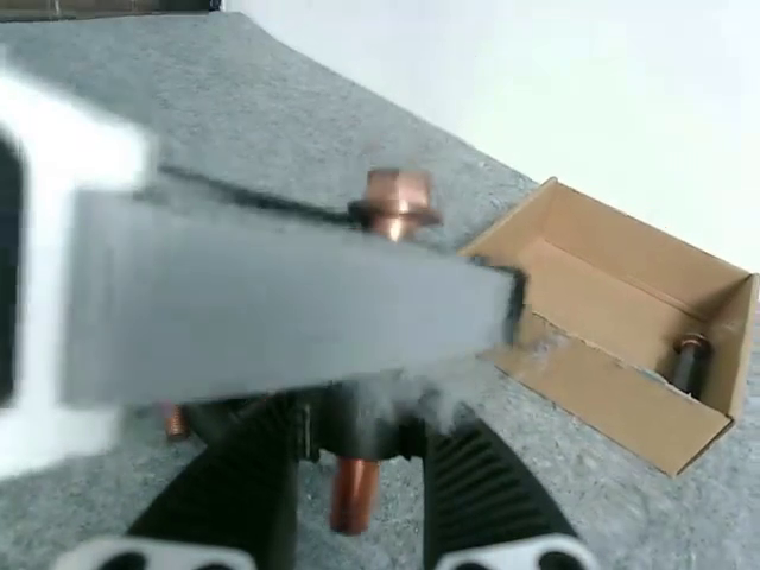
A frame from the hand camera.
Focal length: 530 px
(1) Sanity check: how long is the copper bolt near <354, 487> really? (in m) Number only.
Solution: 0.015
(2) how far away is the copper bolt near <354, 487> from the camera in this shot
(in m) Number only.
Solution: 0.111
